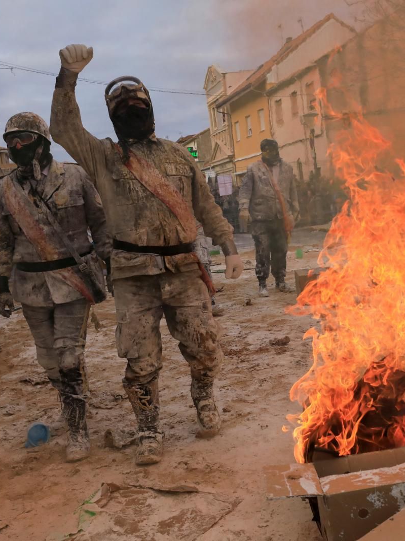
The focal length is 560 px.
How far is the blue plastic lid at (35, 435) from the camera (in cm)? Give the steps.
Endpoints: (26, 436), (50, 435)
Physical span ≈ 17.0 cm
Span in the image = sqrt((50 - 26)^2 + (436 - 435)^2) = 24 px
Distance = focal length * physical span / span in the image = 560 * 17.0 / 24 = 396.7 cm
